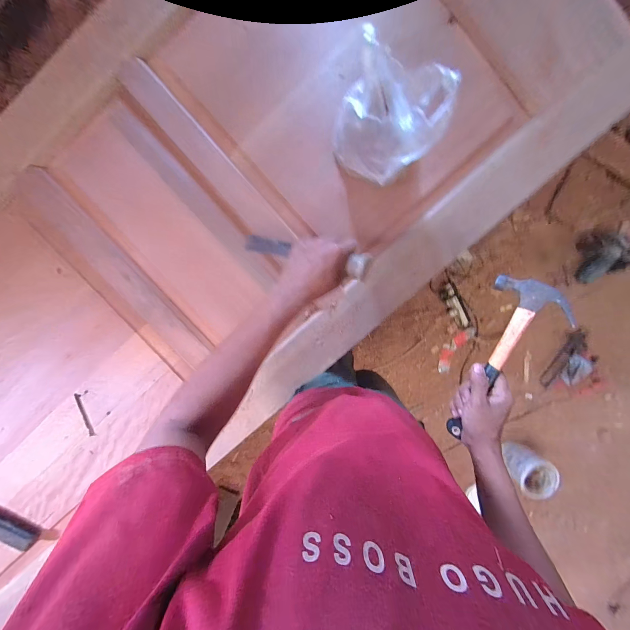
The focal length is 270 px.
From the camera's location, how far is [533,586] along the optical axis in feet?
0.610

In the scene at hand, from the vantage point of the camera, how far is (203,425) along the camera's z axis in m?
0.312

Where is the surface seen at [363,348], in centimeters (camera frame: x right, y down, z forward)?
(25.8, 17.8, 146.7)

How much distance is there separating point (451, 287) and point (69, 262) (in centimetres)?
143.2

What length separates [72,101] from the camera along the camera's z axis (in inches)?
22.39

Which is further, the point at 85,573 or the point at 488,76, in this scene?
the point at 488,76

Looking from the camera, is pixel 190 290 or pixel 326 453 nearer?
pixel 326 453

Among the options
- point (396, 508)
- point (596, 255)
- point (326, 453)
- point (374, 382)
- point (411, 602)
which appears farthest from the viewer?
point (596, 255)

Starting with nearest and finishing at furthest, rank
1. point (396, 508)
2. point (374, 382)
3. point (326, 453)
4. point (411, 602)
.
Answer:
1. point (411, 602)
2. point (396, 508)
3. point (326, 453)
4. point (374, 382)

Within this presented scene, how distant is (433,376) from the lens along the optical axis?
5.010 feet

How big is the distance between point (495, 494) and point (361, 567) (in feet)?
1.054

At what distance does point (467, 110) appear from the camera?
54.8cm

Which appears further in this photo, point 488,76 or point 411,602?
point 488,76

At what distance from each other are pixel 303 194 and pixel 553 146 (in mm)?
509

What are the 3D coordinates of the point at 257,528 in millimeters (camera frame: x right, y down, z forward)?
(-40, 150, 191)

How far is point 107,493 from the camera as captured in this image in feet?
0.743

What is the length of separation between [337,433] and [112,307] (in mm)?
567

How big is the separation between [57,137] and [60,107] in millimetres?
61

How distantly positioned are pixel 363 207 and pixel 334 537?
0.536 meters

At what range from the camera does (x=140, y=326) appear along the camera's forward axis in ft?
1.998

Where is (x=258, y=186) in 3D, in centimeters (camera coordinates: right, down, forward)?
(-11.7, -26.8, 56.8)

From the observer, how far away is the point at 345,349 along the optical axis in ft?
1.946

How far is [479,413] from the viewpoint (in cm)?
40.1
